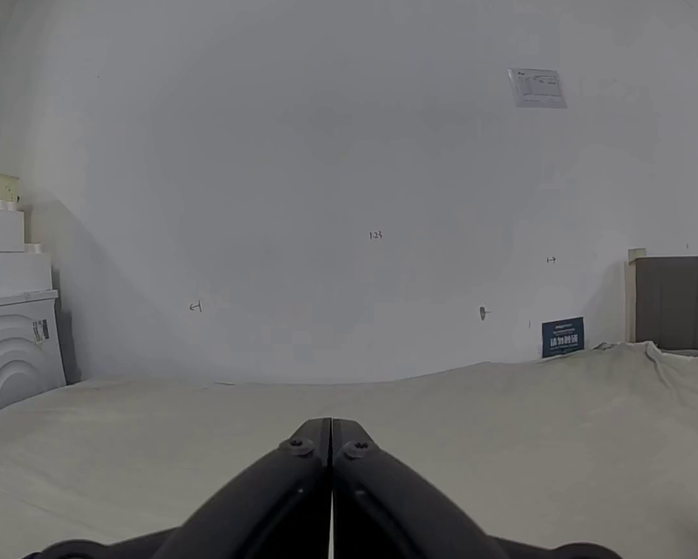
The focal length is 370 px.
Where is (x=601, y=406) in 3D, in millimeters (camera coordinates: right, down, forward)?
(569, 292, 669)

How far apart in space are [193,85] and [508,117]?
1176 millimetres

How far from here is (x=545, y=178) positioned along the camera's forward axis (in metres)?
1.146

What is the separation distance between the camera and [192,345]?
1.221 metres

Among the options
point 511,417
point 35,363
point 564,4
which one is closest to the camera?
point 511,417

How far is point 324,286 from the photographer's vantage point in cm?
119.2

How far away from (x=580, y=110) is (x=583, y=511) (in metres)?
1.342

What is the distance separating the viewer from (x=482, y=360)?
3.866 feet

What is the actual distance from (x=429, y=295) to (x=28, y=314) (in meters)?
1.418

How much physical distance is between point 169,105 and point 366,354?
1.183 m

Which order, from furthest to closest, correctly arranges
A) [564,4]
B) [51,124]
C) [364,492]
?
[51,124] > [564,4] > [364,492]

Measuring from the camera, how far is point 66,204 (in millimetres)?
1231

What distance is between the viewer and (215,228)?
47.31 inches

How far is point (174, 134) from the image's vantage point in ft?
3.914

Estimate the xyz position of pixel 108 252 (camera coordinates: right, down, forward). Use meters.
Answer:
(-0.943, -0.097, 1.227)

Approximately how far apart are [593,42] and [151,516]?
79.09 inches

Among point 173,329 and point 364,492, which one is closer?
point 364,492

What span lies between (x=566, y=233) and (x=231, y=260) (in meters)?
1.179

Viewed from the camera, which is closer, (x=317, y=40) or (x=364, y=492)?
(x=364, y=492)

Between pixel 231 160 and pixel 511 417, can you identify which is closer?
pixel 511 417

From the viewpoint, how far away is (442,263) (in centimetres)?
117.5

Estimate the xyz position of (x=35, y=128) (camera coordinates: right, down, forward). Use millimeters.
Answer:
(-1518, -716, 1228)

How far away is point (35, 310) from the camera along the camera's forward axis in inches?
39.63
